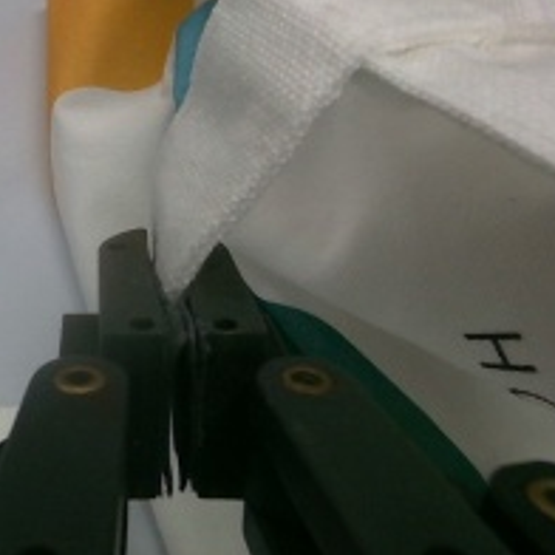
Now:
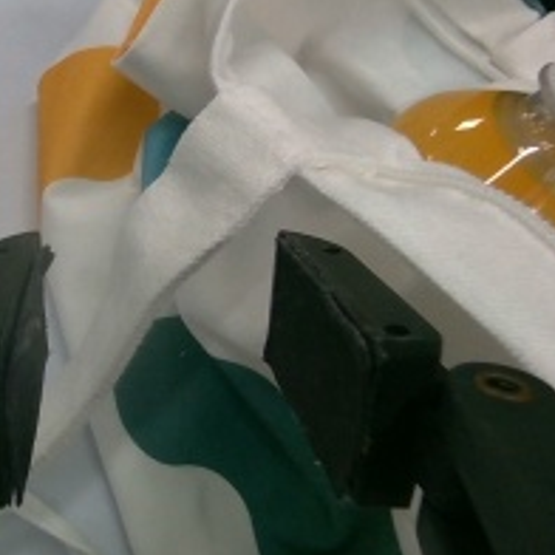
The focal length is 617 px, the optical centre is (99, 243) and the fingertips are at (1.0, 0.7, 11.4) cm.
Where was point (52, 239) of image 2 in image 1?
[64, 162]
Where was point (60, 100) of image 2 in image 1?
out of view
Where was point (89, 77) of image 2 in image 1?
out of view
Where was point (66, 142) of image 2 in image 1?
[80, 47]
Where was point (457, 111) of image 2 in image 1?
out of view
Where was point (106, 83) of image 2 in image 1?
out of view
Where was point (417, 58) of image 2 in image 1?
out of view
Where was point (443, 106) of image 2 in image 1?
out of view
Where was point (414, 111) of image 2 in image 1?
out of view
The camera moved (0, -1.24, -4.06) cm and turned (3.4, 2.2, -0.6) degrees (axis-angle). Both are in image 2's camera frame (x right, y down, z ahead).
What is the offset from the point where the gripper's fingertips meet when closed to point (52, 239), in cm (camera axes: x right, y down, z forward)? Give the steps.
Match in image 1: (64, 162)
Lens distortion: small
With the camera's turn undone = (64, 162) rotated by (-3.4, -2.2, 0.6) degrees = (41, 198)
Disparity in y = 198 − 239 = -41 px
Pixels from centre = 198 − 243 = -45 px
Depth = (focal length × move down − pixels from centre × move ahead) ÷ disparity = (617 × (-1.24) − (-45) × (-4.06)) ÷ (-41) = (-765.08 − 182.7) ÷ (-41) = -947.78 ÷ (-41) = 23.1 cm
Right of the camera = (x − centre x) × depth ÷ focal length = (52 − 99) × 23.1 ÷ 617 = -1.8 cm
Down from the camera = (y − centre y) × depth ÷ focal length = (239 − 243) × 23.1 ÷ 617 = -0.1 cm
From the fingertips = (right, down, depth) − fingertips = (-1.8, -0.1, 23.1) − (1.0, 0.7, 11.4) = (-2.8, -0.8, 11.7) cm
If I closed now, would that point be between the fingertips? no
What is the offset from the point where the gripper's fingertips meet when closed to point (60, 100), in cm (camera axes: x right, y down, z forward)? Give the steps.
Match in image 1: out of view, so can't triangulate
Estimated depth ≈ 25.1 cm
Right of the camera = (x − centre x) × depth ÷ focal length = (60 − 99) × 25.1 ÷ 617 = -1.6 cm
Down from the camera = (y − centre y) × depth ÷ focal length = (100 − 243) × 25.1 ÷ 617 = -5.8 cm
From the fingertips = (right, down, depth) − fingertips = (-1.6, -5.8, 25.1) − (1.0, 0.7, 11.4) = (-2.6, -6.5, 13.7) cm
If I closed now, would that point be between the fingertips? no
